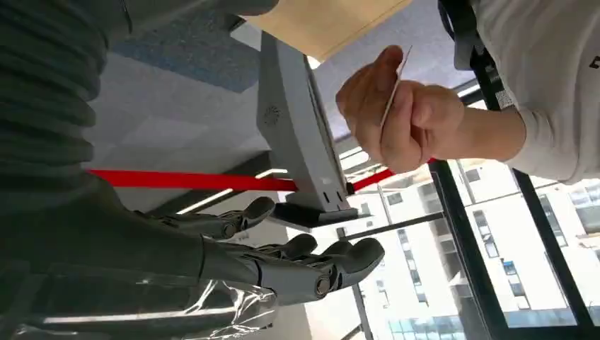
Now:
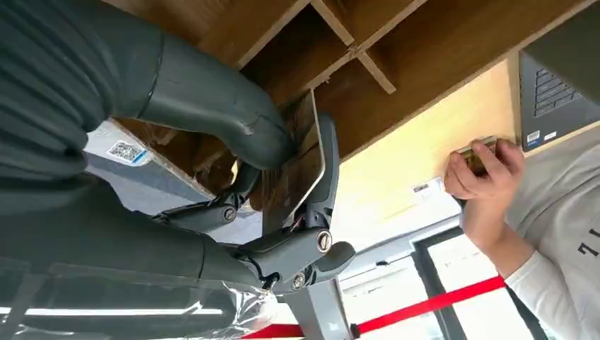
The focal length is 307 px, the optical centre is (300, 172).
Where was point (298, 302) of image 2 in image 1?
[291, 160]
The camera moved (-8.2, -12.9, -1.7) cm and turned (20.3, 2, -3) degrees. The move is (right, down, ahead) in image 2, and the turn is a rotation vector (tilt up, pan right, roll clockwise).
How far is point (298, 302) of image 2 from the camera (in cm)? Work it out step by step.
In image 1: (291, 160)
Lens distortion: small
Without the rotation = (291, 160) rotated by (-20.3, -2, 3) degrees = (277, 271)
Parallax in y = 271 − 302 = -31 px
Pixels from centre = 271 − 172 = 99 px
Depth = (focal length × move down − pixels from centre × move ahead) / parallax = (307 × (-12.9) − 99 × (-1.7)) / (-31) = (-3960.3 − (-168.3)) / (-31) = -3792 / (-31) = 122.3 cm
